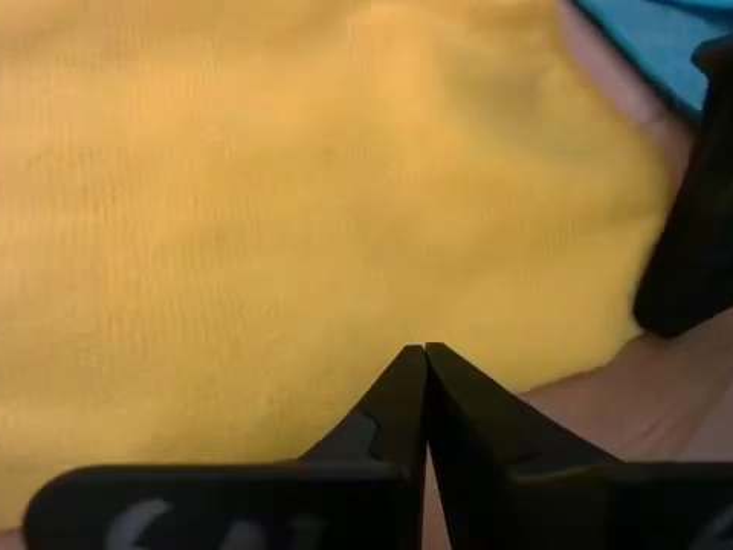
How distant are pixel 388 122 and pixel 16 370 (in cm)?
10.7

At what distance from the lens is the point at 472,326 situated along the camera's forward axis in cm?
12.6

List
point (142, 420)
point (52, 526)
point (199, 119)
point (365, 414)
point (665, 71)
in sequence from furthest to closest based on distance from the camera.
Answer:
point (665, 71), point (199, 119), point (142, 420), point (365, 414), point (52, 526)

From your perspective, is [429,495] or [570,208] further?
[570,208]

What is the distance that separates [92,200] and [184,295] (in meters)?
0.032

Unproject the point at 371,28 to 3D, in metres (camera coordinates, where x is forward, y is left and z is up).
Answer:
(0.150, -0.002, 0.075)

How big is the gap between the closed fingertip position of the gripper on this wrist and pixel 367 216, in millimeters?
43

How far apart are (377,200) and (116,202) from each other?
63 millimetres

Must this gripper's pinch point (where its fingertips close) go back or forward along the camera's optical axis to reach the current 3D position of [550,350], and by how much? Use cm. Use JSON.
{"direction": "forward", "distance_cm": 2.0}

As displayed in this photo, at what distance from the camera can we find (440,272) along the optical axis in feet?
0.421

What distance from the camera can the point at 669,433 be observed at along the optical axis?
13.4 centimetres

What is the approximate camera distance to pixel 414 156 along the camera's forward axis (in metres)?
0.138

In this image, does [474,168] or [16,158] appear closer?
[16,158]

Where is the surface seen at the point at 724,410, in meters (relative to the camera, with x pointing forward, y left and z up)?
(0.141, -0.105, -0.040)

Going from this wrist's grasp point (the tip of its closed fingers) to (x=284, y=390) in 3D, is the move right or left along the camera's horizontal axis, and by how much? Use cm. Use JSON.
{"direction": "left", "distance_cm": 3.0}

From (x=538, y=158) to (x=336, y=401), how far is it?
9.3 cm

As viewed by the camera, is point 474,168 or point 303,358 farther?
point 474,168

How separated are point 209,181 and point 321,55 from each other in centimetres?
5.3

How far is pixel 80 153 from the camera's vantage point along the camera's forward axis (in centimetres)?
11.9

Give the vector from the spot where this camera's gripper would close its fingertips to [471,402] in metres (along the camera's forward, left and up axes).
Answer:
(-0.035, -0.004, 0.001)

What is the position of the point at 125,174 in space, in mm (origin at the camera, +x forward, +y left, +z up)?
(119, 58, 24)

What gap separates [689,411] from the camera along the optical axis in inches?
5.42

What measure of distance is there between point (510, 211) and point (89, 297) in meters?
0.107

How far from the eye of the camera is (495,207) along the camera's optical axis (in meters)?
0.137

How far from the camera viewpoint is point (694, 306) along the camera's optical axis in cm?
13.3

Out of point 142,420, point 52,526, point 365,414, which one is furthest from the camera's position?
point 142,420

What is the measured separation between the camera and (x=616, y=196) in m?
0.151
